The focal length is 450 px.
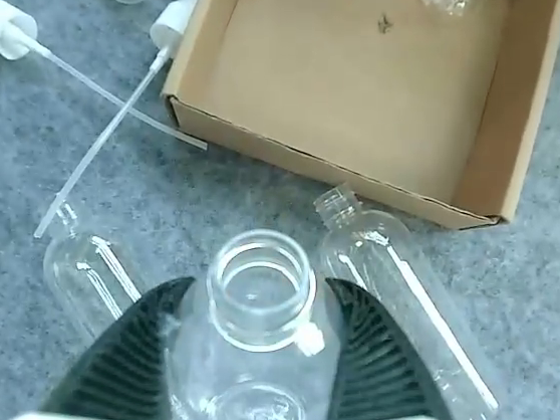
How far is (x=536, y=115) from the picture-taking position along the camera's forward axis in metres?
0.196

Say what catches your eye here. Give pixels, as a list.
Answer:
- bottle (249,390)

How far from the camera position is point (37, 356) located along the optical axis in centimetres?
20.3

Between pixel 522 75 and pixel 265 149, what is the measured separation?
12.6cm

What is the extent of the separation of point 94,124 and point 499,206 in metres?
0.189

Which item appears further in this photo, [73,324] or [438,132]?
[438,132]

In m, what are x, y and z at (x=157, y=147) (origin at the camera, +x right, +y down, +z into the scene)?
(-0.061, -0.031, 0.222)

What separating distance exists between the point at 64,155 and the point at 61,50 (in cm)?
5.4

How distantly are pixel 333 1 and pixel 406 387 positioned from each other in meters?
0.211

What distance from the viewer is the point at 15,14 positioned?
0.208 m

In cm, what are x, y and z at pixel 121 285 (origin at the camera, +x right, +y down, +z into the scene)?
(-7.3, 3.5, 21.1)

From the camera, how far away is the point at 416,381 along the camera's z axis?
8.7 cm

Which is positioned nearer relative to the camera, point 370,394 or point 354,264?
point 370,394

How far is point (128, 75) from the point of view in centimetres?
22.6

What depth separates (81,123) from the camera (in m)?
0.220

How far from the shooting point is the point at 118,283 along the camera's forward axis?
0.211m

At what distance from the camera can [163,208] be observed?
0.715ft

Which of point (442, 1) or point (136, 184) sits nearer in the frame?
point (136, 184)
